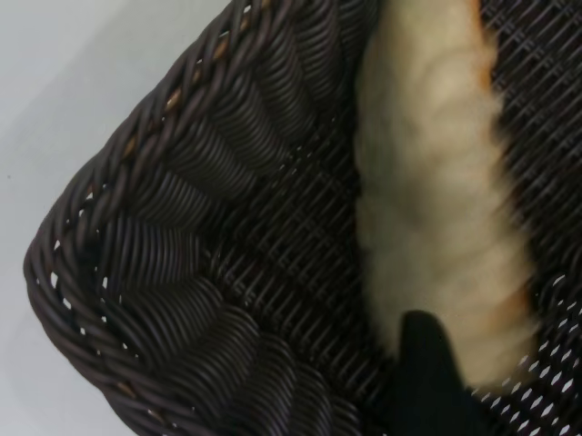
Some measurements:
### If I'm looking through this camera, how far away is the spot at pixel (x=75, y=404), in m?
approximately 0.262 m

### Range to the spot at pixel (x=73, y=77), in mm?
approximately 267 mm

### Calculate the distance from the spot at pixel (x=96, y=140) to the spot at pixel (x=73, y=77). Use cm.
approximately 3.2 cm

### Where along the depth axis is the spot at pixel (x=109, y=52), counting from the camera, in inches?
approximately 10.6 in

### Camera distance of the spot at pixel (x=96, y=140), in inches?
approximately 10.5 in

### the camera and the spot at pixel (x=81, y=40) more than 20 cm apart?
yes

